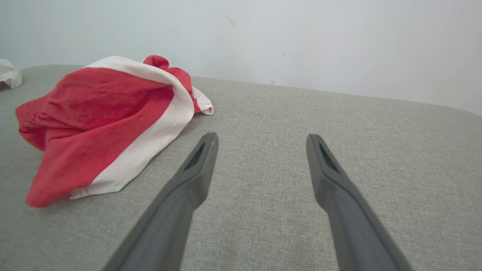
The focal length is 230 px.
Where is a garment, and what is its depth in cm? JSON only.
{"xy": [119, 107], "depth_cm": 20.8}
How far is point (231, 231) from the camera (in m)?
0.17
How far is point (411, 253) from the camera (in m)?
0.17
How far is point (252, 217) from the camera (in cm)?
18.3
